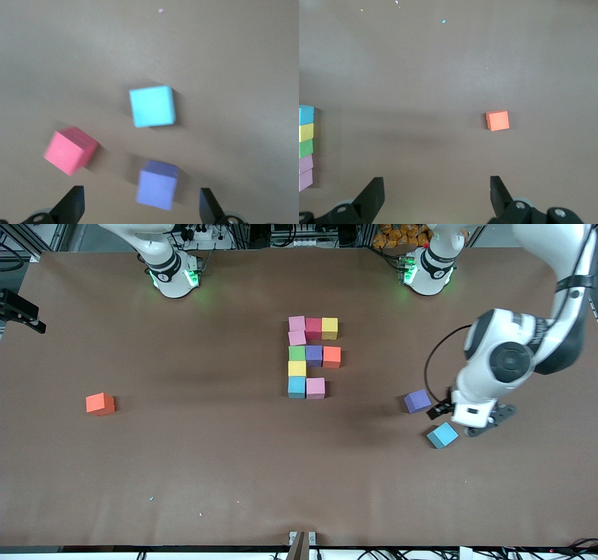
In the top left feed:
Seen from the camera, the pinkish-red block near (69, 150) lies at a depth of 34.5 cm.
Seen from the camera, the purple block near (157, 185) lies at a depth of 32.6 cm.
Seen from the camera, the light blue block near (152, 106) lies at a depth of 30.8 cm.
Measured in the wrist cam image, the light blue block near (152, 106)'s vertical distance from the end effector's aim line is 7.7 cm up.
In this image, the purple block near (157, 185) sits on the gripper's right.
The lateral shift required before the jaws line up with the light blue block near (152, 106) is 0.6 cm to the right.
Seen from the wrist camera, the pinkish-red block near (69, 150) is offset from the fingertips by 14.0 cm to the left.
